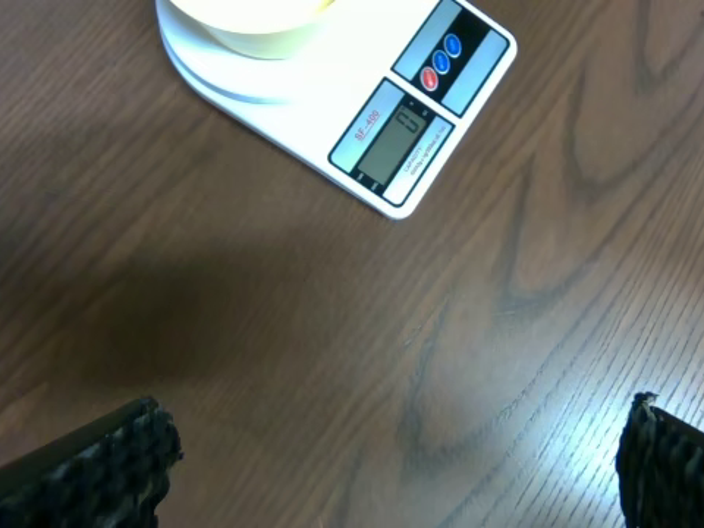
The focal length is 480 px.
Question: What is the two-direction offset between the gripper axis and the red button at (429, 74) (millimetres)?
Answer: right by 18 mm, up by 48 mm

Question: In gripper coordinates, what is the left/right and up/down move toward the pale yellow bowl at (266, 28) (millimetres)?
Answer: left by 68 mm, up by 74 mm

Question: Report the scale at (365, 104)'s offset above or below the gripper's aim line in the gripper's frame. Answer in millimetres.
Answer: up by 31 mm

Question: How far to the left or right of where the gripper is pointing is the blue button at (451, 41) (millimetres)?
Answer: right by 33 mm

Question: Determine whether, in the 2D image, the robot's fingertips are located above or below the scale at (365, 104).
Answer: below

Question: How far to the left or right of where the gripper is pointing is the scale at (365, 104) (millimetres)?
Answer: left by 22 mm

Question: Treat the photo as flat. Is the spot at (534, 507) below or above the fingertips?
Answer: below

